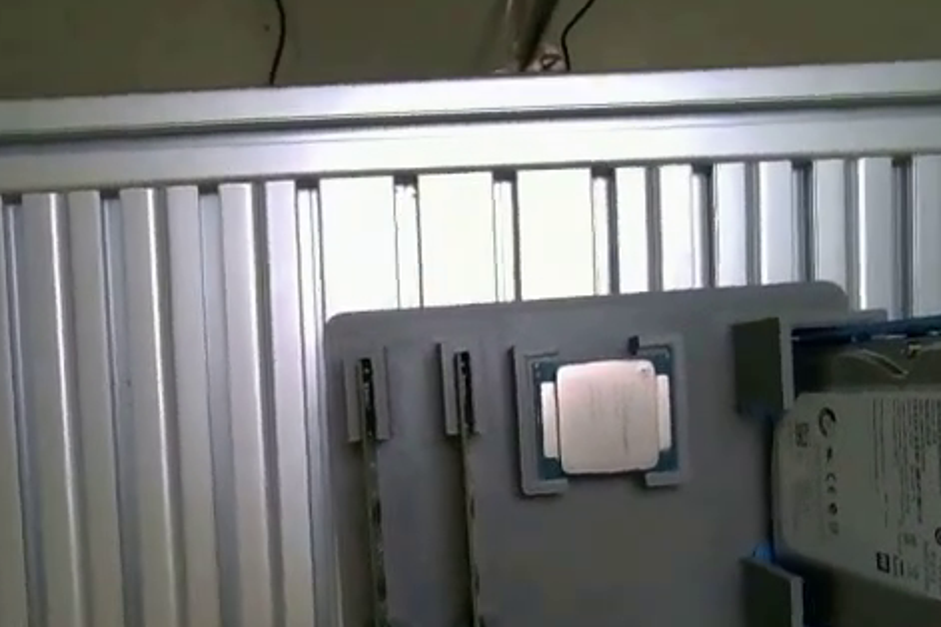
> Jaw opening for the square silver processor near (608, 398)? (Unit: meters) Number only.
0.040
